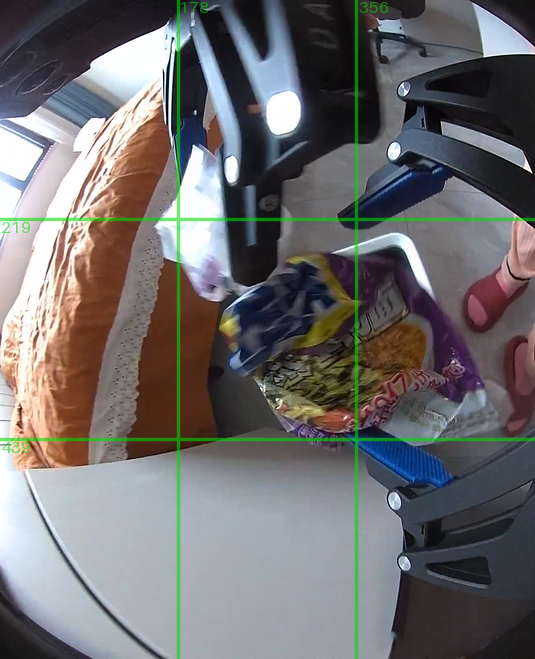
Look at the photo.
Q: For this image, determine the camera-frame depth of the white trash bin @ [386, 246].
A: Estimated at 33.1 cm.
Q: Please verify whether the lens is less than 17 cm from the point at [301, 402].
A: yes
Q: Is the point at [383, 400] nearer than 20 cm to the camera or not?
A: yes
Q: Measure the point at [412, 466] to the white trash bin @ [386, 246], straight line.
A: My estimate is 33.5 cm.
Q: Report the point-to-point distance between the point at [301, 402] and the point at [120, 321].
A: Estimated: 41.0 cm.
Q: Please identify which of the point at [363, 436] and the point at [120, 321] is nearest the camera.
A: The point at [363, 436], I think.
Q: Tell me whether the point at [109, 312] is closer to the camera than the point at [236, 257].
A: no
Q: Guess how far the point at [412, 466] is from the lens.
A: Estimated at 6.5 cm.
